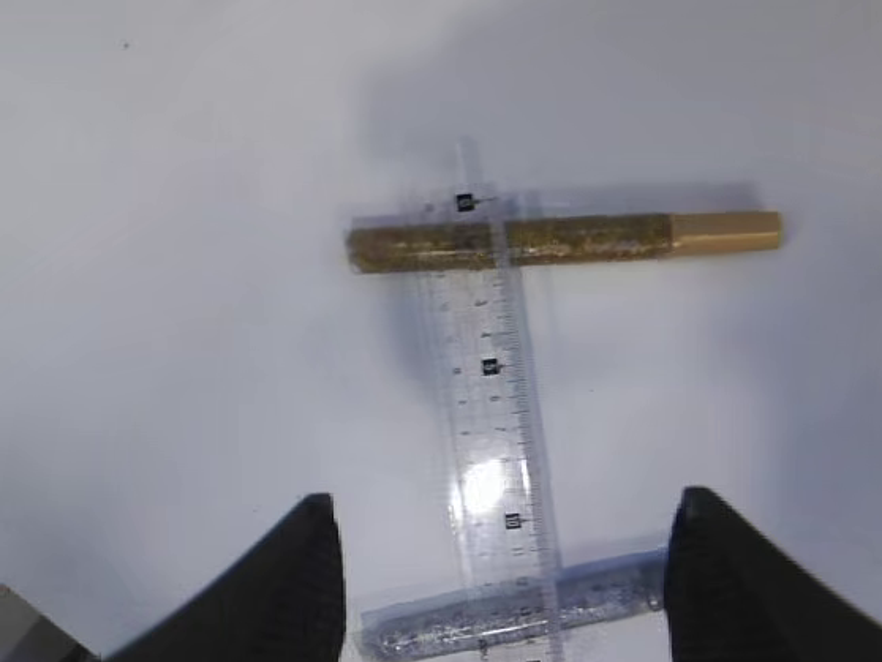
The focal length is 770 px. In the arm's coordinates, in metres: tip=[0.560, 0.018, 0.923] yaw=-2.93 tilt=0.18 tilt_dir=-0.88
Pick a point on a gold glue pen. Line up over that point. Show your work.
Gold glue pen: at (561, 237)
Spot straight below the gripper: (527, 319)
Offset right in the picture ≈ 0.010 m
Offset up in the picture ≈ 0.028 m
Picture right, in the arm's axes = (cos(yaw), sin(yaw)) = (cos(-2.93), sin(-2.93)) = (-0.978, -0.210)
Picture up, in the arm's axes = (-sin(yaw), cos(yaw)) = (0.210, -0.978)
Move = offset right · picture right + offset up · picture up = 0.010 · (-0.978, -0.210) + 0.028 · (0.210, -0.978) = (-0.004, -0.029) m
New position = tip + move = (0.560, 0.018) + (-0.004, -0.029) = (0.556, -0.011) m
Length of the move = √((-0.004)² + (-0.029)²) = 0.029 m
Lined up to begin with (within 0.02 m)? 0.029 ≥ 0.02, so no
